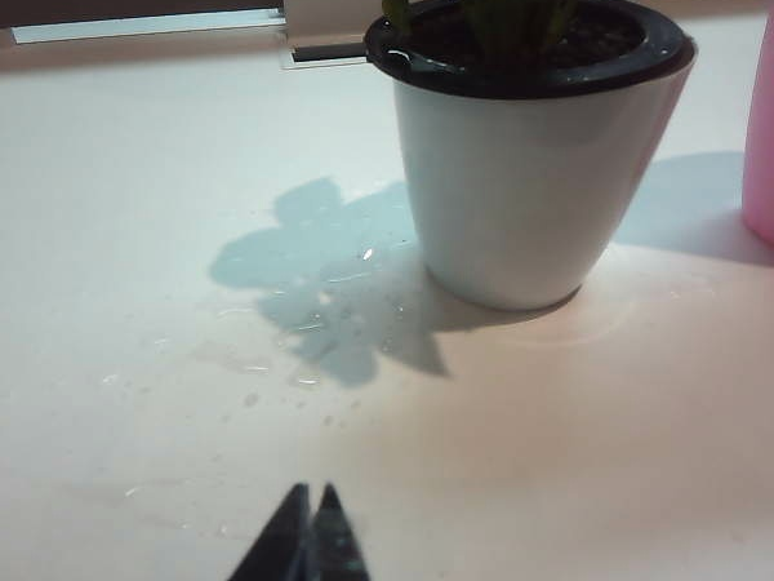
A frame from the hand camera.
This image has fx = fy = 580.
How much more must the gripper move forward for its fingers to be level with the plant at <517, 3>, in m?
around 0.188 meters
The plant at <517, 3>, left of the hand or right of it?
right
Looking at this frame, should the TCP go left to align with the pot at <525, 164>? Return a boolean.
false
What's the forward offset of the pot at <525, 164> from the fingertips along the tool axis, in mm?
around 158 millimeters
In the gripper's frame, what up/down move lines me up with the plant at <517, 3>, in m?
0.060 meters up
